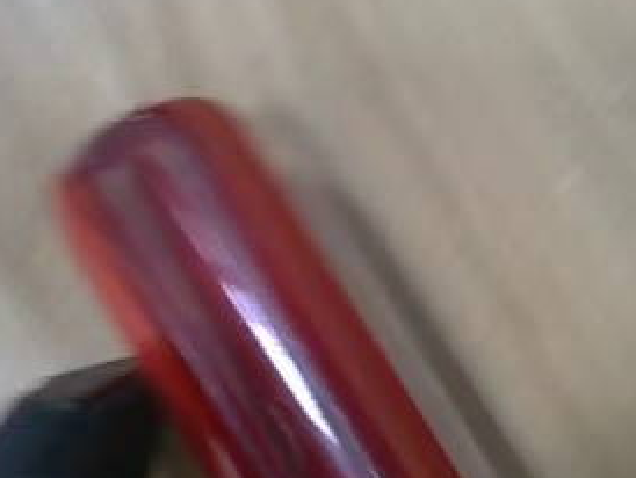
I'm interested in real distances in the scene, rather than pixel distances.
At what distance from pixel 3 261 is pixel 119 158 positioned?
3.1 cm

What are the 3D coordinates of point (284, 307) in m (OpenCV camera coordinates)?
(-0.004, 0.008, 0.100)

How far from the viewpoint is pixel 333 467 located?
0.310ft

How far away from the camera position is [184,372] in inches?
3.90

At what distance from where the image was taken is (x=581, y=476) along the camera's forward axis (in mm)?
111

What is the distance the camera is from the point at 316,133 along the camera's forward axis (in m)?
0.125

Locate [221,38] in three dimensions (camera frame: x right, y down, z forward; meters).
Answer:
(-0.013, -0.027, 0.129)

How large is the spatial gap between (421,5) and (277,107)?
0.081ft

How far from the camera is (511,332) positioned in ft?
0.382

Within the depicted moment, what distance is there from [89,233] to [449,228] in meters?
0.046

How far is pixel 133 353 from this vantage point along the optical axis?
0.102m

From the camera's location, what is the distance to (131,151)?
0.104 m

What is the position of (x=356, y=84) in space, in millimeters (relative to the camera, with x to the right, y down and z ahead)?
(5, -21, 126)

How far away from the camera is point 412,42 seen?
12.7 centimetres

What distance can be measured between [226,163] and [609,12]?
0.196 feet

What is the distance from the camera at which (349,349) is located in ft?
0.333

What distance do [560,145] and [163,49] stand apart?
56mm

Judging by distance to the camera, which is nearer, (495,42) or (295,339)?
(295,339)

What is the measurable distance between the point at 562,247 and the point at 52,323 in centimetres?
6.7

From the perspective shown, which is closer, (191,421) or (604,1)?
(191,421)
